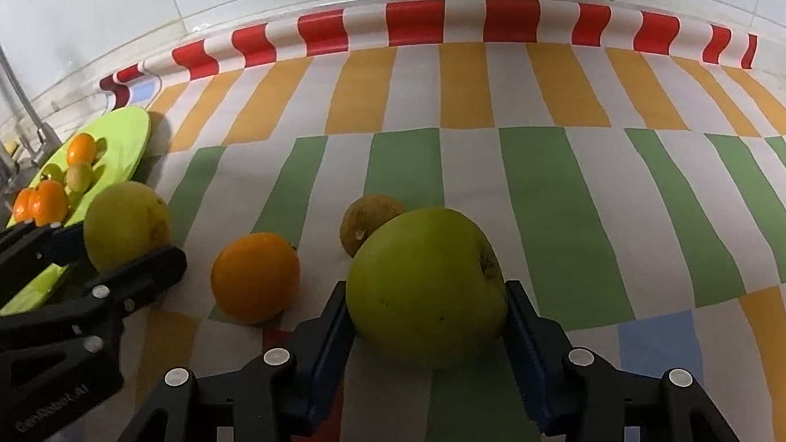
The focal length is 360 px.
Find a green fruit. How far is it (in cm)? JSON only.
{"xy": [424, 284], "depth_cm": 8.5}
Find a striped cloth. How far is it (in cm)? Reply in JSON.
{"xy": [667, 211], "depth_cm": 14.7}
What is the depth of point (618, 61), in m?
0.24
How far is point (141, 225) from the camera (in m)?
0.12
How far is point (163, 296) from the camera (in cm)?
13.3
